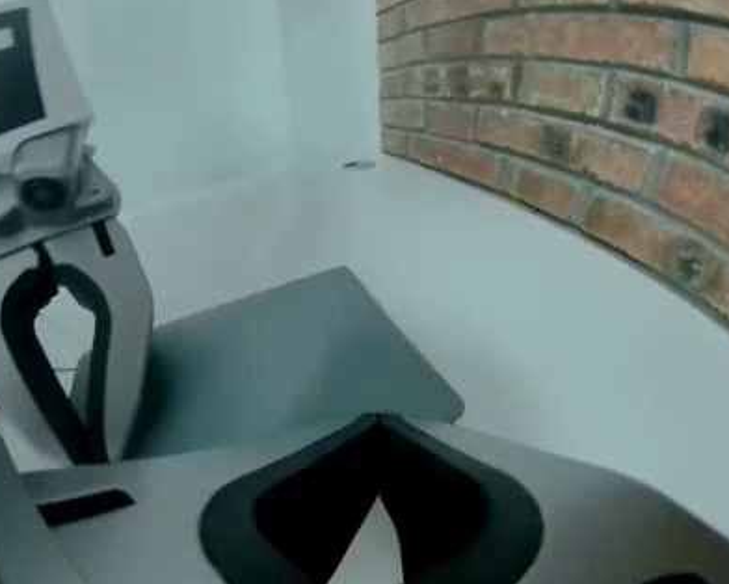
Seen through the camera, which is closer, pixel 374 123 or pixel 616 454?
pixel 616 454

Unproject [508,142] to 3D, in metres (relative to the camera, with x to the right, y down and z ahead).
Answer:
(0.186, -0.195, 0.312)

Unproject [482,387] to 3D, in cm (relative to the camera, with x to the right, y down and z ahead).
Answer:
(6.9, 5.7, 15.3)

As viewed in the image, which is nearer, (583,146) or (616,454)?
(616,454)

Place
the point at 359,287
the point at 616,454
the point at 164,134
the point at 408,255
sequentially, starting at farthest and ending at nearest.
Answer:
the point at 164,134
the point at 408,255
the point at 359,287
the point at 616,454

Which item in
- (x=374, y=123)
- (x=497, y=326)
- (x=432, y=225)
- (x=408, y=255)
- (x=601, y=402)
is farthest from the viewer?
(x=374, y=123)

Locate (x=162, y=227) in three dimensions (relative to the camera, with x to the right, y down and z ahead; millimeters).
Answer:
(-314, -96, 384)

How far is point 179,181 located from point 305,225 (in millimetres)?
405

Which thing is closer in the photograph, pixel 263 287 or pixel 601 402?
pixel 601 402

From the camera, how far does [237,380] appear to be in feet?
0.524

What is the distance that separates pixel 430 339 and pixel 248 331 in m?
0.122

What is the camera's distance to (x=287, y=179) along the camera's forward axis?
50.1cm

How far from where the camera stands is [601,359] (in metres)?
0.152

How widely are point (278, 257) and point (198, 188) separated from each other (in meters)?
0.418

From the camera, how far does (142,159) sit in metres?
0.470

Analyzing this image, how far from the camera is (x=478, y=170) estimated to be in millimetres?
378

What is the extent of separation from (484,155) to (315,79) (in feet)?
1.270

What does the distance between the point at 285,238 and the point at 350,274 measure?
4.61 inches

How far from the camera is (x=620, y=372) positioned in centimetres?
14.2

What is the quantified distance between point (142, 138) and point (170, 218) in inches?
9.02

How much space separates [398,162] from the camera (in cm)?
52.9

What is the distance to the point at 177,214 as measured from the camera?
0.423 meters

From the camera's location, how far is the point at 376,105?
1.823 feet
